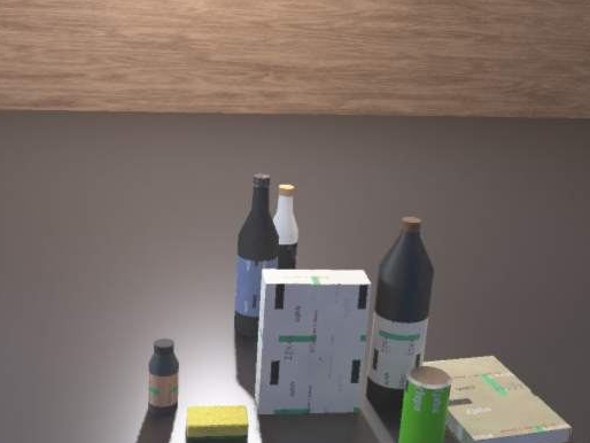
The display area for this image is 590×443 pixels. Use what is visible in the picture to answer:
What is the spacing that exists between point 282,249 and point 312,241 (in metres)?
0.389

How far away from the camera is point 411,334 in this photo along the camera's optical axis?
1320 millimetres

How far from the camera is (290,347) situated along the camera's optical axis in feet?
4.250

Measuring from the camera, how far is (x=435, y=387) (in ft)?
3.909

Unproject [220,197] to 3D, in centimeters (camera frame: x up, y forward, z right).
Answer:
(6.8, 245.7, -21.3)

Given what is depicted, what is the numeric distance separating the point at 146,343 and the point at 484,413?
0.616 m

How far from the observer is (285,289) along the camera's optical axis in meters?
1.265

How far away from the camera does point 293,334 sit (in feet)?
4.230

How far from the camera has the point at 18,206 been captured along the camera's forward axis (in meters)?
2.263

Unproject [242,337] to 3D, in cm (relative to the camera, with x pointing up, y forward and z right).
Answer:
(-21.8, 158.4, -9.7)

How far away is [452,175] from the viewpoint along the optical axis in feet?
9.571

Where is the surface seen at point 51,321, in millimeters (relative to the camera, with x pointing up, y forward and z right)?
(-187, 1605, -453)

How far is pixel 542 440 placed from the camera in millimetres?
1277

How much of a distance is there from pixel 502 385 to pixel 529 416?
101 mm

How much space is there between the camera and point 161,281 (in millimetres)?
1824

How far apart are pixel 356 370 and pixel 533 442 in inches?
11.55
